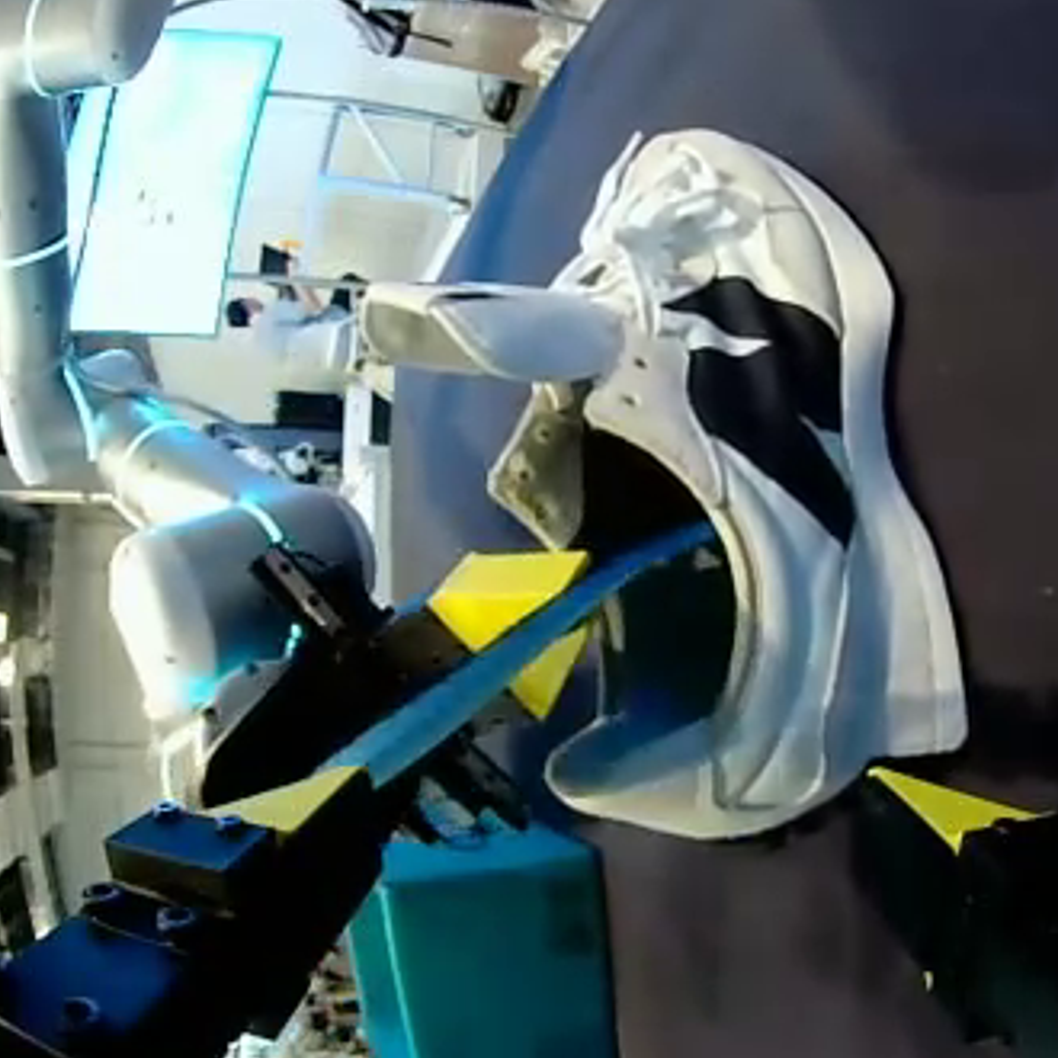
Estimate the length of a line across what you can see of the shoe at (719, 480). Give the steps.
True size ≈ 12.2 cm
Endpoints: (527, 522), (887, 445)
Size in pixels = √((887 − 527)² + (522 − 445)²) = 368 px
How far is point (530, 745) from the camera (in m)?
0.497
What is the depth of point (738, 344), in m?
0.204
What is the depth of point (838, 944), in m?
0.225
